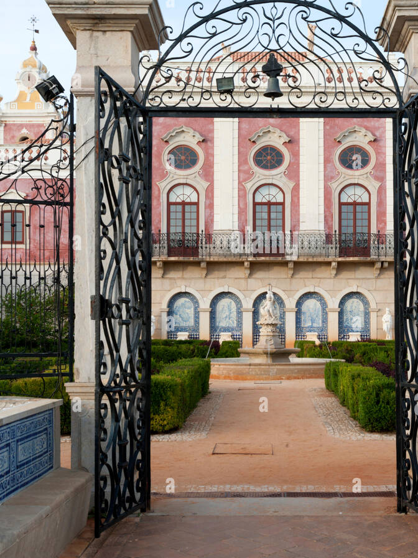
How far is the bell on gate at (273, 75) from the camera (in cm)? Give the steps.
Edge pixels: (272, 52), (271, 99)
True size ≈ 34.1 cm
Size in pixels = sqrt((272 - 271)^2 + (99 - 52)^2) = 47 px
Focal length ≈ 690 px
Distance = focal length * true size / size in pixels = 690 * 34.1 / 47 = 500.6 cm
